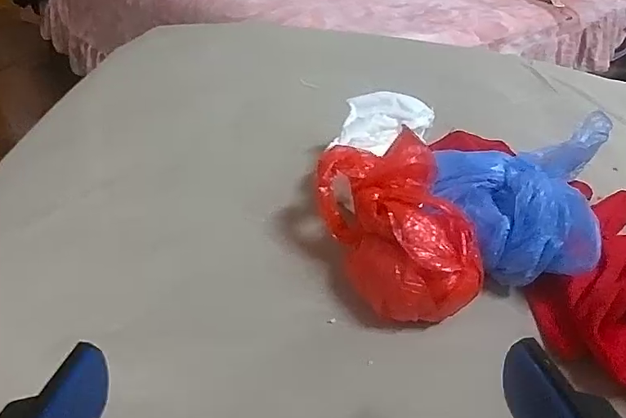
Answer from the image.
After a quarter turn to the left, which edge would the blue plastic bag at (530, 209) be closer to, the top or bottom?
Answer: Top
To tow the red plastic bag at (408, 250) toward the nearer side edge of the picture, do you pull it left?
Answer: No
